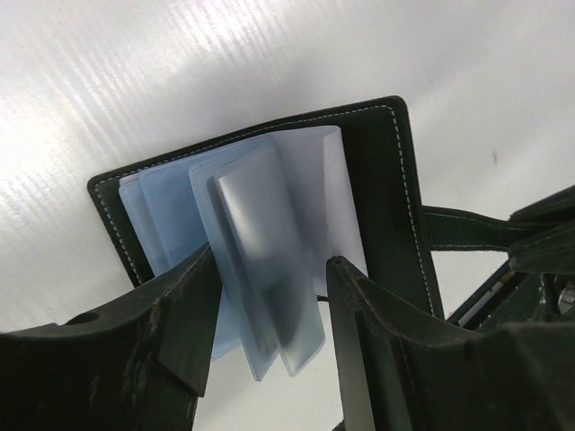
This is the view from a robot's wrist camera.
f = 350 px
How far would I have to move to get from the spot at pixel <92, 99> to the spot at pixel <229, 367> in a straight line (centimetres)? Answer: That's roughly 14.6 cm.
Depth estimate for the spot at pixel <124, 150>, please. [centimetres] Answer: That's 14.9 cm.
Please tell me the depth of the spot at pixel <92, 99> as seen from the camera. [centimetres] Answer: The camera is 14.1 cm from the spot at pixel <92, 99>.
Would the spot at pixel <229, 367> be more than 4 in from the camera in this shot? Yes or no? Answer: Yes.
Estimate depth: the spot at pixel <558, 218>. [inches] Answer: Depth: 4.0 in.
